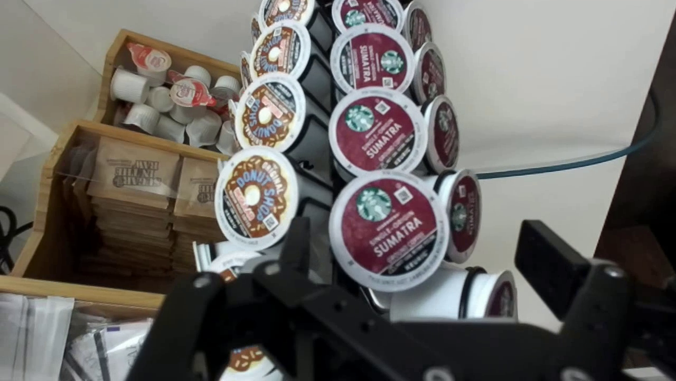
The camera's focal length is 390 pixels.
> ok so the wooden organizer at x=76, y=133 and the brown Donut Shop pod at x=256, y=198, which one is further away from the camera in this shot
The wooden organizer.
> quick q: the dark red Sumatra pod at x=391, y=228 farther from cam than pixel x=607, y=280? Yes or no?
Yes.
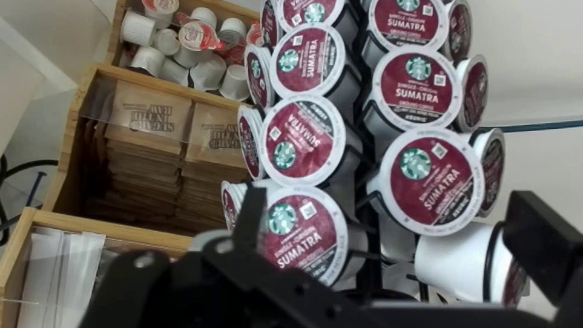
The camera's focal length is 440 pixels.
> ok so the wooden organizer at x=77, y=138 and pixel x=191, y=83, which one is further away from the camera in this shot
Pixel x=191, y=83.
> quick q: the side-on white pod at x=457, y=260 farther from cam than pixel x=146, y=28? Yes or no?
No.
